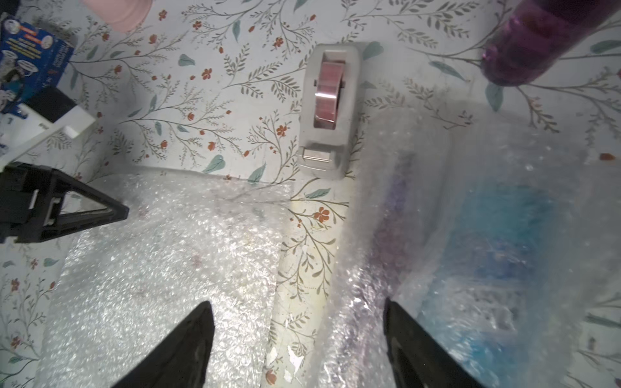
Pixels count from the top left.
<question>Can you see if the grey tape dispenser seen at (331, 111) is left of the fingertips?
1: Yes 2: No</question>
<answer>2</answer>
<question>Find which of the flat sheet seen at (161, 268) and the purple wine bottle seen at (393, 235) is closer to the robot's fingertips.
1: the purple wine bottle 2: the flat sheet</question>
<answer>1</answer>
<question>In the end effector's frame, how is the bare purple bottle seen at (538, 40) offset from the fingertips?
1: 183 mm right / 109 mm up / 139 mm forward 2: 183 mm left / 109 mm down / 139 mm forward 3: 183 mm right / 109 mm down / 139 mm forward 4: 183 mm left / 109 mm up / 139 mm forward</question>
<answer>1</answer>
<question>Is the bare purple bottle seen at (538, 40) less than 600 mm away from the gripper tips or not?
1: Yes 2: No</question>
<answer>1</answer>
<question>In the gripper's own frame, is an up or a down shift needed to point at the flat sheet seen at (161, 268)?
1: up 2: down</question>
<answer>2</answer>
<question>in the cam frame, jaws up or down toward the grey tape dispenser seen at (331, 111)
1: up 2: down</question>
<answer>1</answer>
